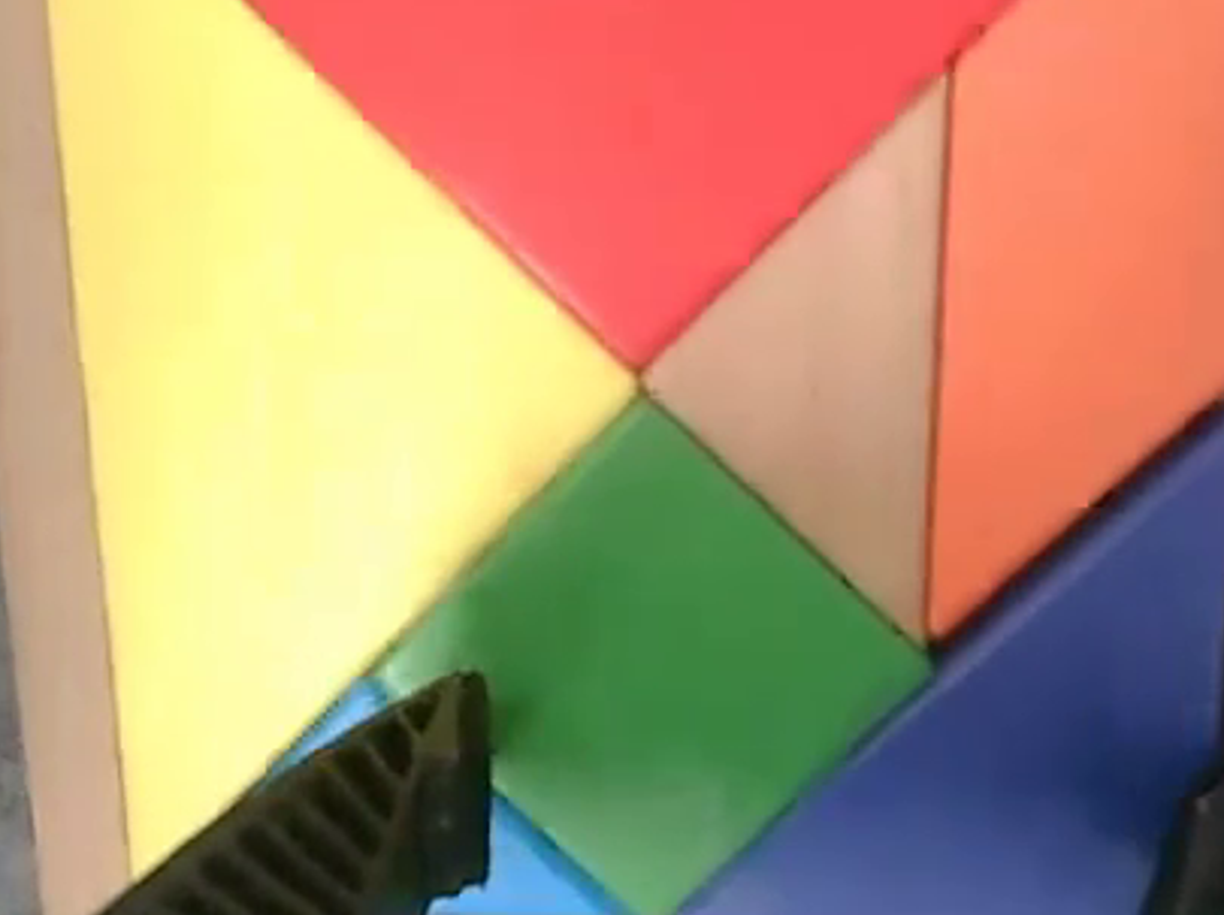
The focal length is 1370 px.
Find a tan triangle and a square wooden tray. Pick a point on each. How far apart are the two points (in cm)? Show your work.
Tan triangle: at (814, 388), depth ≈ 12.5 cm
Square wooden tray: at (37, 388), depth ≈ 13.7 cm
Gap across the image ≈ 7.5 cm
Depth gap = 13.7 - 12.5 = 1.2 cm
Straight-line distance = √(gap across the image² + depth gap²) = √(7.5² + 1.2²) = 7.6 cm
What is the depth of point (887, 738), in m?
0.129
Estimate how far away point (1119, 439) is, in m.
0.122
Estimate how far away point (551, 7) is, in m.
0.121
